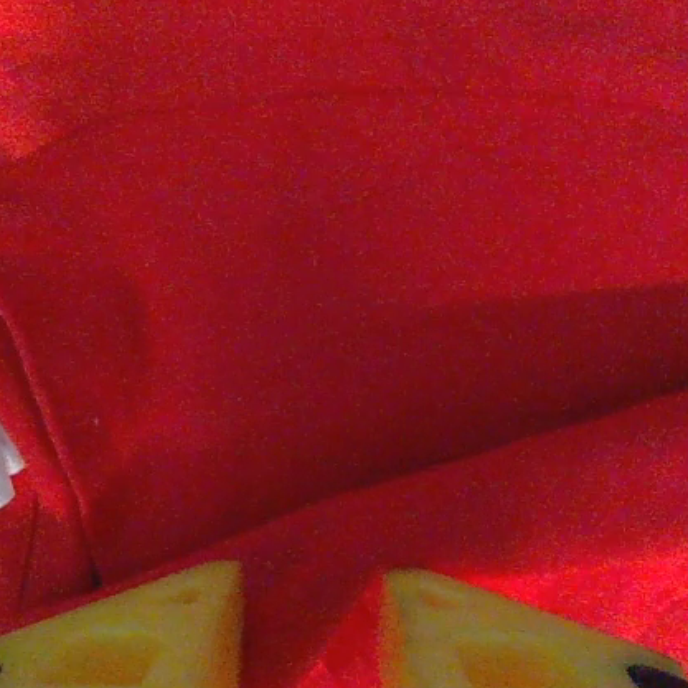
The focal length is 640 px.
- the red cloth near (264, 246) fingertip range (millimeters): 63
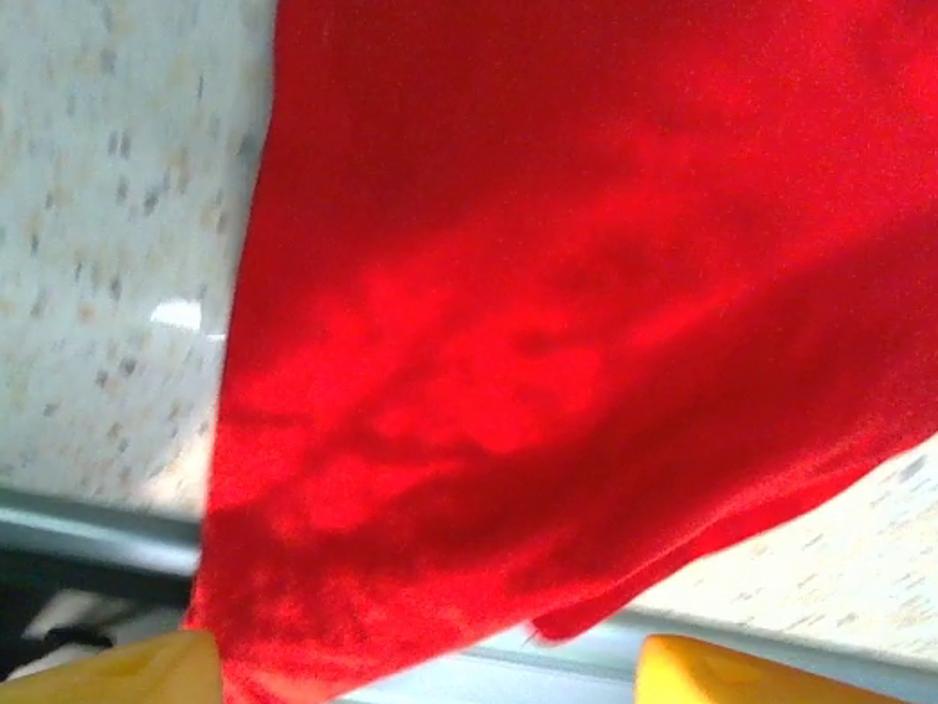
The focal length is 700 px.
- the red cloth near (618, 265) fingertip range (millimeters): 95
